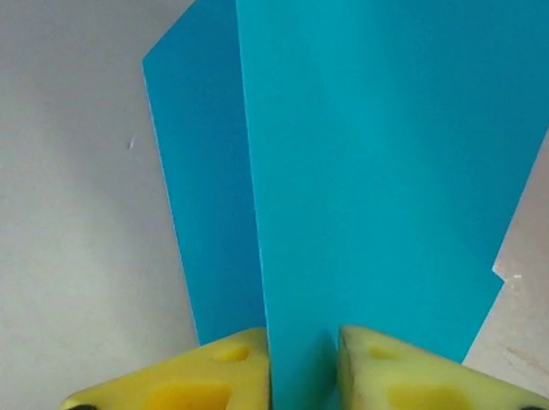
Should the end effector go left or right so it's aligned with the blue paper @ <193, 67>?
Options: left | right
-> left
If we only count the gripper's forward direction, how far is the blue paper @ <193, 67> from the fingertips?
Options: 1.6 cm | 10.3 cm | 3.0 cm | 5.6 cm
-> 5.6 cm
